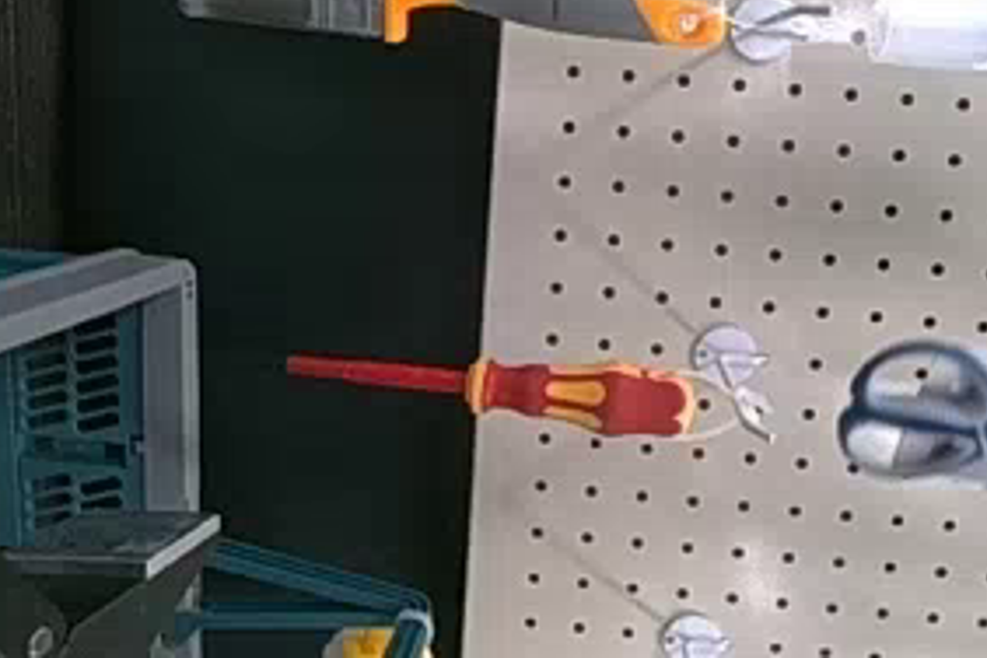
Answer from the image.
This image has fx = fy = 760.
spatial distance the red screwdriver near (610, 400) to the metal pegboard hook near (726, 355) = 4.2 in
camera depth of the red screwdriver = 13.0 in
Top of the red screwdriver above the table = 4.2 in
